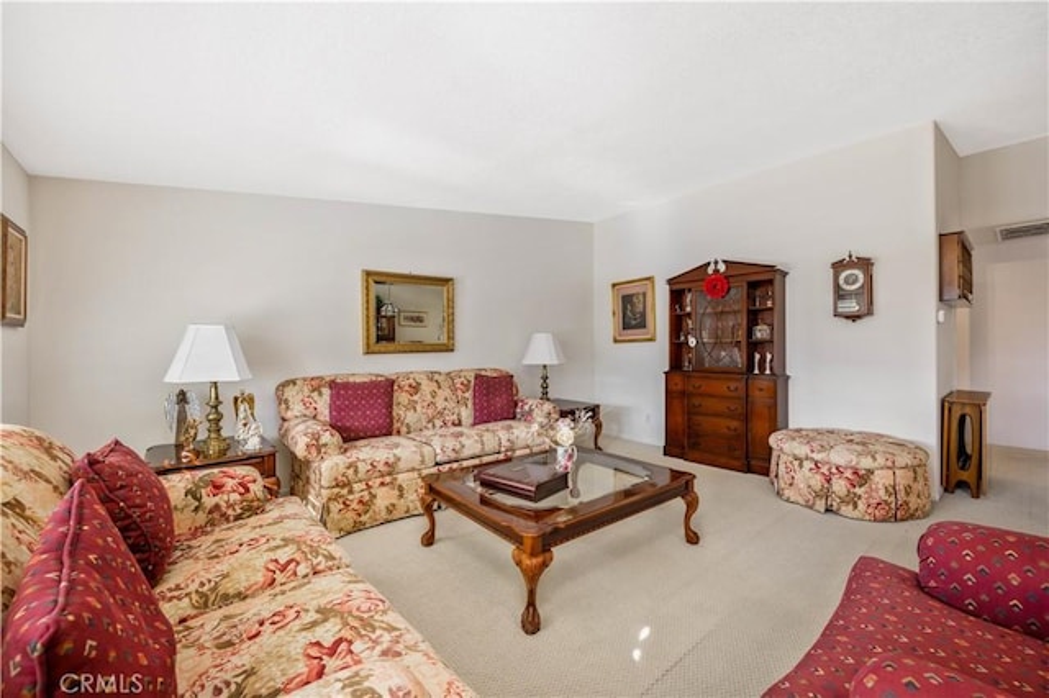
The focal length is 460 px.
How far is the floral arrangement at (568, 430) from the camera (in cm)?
280.3
